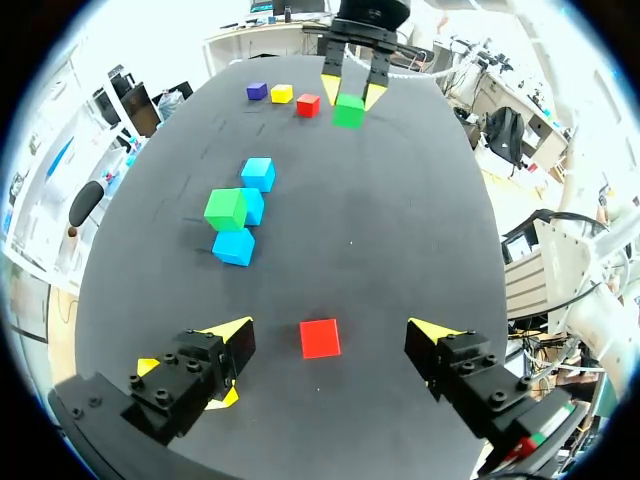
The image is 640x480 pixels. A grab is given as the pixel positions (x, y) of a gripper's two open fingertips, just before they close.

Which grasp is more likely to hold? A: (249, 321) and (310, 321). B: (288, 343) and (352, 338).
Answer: B

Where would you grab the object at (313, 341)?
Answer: [[291, 338], [349, 336]]

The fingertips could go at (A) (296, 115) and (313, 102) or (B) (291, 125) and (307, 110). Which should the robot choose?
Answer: A

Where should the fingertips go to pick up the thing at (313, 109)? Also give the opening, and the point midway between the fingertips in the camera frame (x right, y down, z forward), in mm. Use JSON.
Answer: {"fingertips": [[295, 106], [322, 112]], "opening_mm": 54, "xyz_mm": [-36, -233, 308]}

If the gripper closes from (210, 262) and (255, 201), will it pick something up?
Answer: Yes

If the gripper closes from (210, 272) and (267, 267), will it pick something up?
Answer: No

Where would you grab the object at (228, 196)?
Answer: [[208, 230], [256, 230]]

